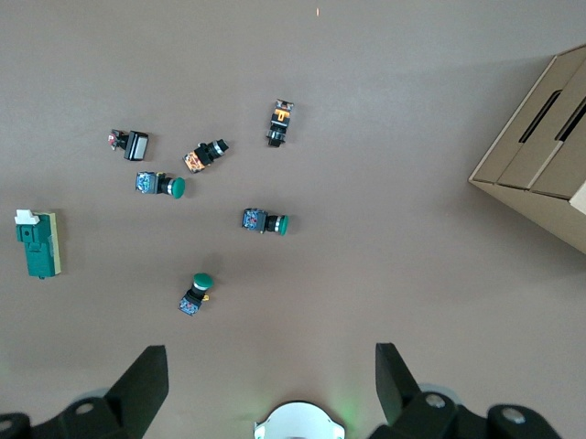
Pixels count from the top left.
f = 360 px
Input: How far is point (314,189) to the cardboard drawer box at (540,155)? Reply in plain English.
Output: Best guess: 13.5 in.
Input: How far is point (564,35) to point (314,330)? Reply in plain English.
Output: Best guess: 26.4 in.
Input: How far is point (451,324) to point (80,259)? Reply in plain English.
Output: Best guess: 29.1 in.
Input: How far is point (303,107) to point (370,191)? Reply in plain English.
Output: Best guess: 7.5 in.
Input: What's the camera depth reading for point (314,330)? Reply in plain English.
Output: Its depth is about 27.6 in.
